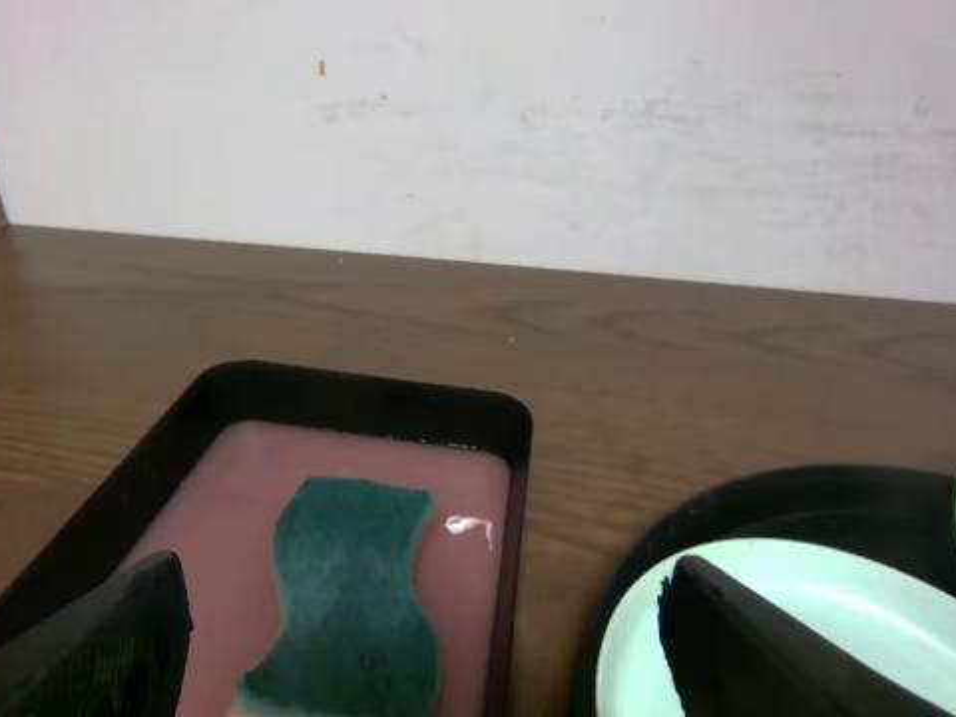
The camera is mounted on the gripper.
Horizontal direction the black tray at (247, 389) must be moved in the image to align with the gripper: right.
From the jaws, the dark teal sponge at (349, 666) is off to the left as seen in the photo.
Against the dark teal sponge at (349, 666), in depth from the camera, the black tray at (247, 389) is farther.
